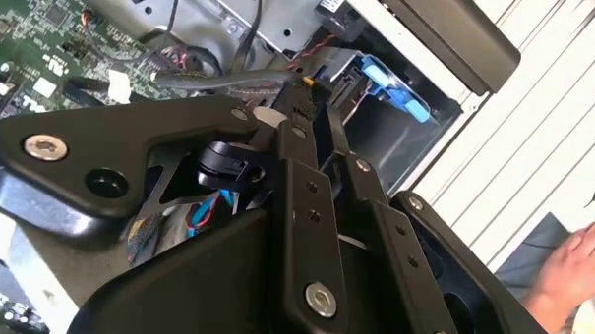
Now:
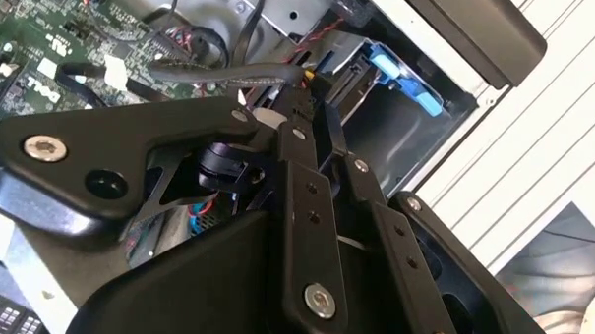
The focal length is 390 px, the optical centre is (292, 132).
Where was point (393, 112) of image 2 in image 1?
[383, 122]
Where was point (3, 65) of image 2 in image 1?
[0, 84]
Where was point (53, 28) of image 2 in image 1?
[50, 49]
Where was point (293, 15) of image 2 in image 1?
[287, 32]
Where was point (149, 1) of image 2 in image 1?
[145, 23]
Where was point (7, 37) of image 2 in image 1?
[4, 58]
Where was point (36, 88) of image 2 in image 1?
[31, 108]
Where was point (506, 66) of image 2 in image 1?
[486, 74]
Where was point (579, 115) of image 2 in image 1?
[552, 127]
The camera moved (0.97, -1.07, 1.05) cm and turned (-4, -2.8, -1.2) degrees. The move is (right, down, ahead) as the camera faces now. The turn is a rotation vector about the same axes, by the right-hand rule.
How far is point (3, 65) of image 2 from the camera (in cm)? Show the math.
Same point in image 1: (0, 84)
Lens distortion: small
Corrected for the turn = (0, 84) rotated by (4, 2.8, 1.2) degrees = (27, 52)
Parallax in x = 27 - 3 = 24 px
Pixels from centre = 27 - 292 = -265 px
Depth = (focal length * move right - pixels from centre * move ahead) / parallax = (390 * 0.97 - (-265) * 1.05) / 24 = (378.3 - (-278.25)) / 24 = 656.55 / 24 = 27.4 cm
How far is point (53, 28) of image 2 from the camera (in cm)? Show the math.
Same point in image 1: (50, 49)
Lens distortion: small
Corrected for the turn = (50, 49) rotated by (4, 2.8, 1.2) degrees = (74, 18)
Parallax in x = 74 - 53 = 21 px
Pixels from centre = 74 - 292 = -218 px
Depth = (focal length * move right - pixels from centre * move ahead) / parallax = (390 * 0.97 - (-218) * 1.05) / 21 = (378.3 - (-228.9)) / 21 = 607.2 / 21 = 28.9 cm
